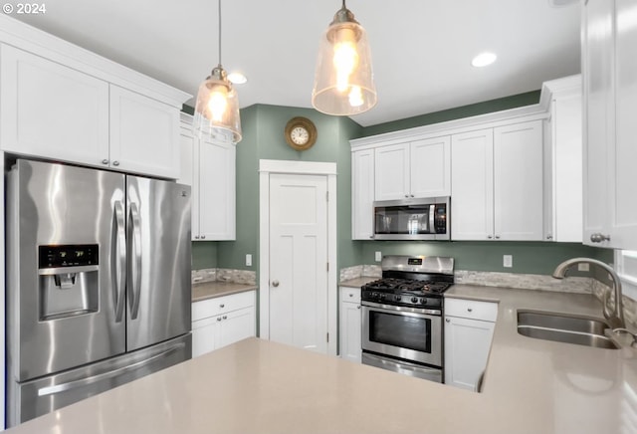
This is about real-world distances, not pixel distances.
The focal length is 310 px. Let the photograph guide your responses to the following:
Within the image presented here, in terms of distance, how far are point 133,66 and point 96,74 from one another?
1.62 ft

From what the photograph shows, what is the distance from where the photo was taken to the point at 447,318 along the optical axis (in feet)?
8.90

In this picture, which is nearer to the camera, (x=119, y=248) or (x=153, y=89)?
(x=119, y=248)

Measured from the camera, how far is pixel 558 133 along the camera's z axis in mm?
2305

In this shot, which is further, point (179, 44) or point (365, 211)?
point (365, 211)

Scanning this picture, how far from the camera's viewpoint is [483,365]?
259cm

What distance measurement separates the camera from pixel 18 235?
159 cm

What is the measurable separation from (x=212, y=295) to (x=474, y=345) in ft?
7.34

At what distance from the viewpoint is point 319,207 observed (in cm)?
333

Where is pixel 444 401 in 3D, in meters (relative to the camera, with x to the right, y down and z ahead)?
(0.36, 0.52, 0.89)

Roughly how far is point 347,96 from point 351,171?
249cm

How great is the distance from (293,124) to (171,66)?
3.96 feet

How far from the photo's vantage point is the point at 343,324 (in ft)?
10.8

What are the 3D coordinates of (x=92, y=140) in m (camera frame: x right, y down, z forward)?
(-1.44, -0.48, 2.00)

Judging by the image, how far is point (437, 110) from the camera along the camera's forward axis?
133 inches

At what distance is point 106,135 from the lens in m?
2.07

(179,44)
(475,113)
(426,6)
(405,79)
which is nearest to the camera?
(426,6)

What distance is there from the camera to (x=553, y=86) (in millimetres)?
2279

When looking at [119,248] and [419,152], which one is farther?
[419,152]

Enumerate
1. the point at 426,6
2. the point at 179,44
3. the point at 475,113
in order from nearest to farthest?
the point at 426,6 < the point at 179,44 < the point at 475,113

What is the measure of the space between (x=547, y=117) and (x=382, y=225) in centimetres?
170

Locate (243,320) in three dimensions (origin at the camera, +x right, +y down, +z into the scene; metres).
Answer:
(-0.71, 0.97, 2.95)

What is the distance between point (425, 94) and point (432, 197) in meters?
0.99
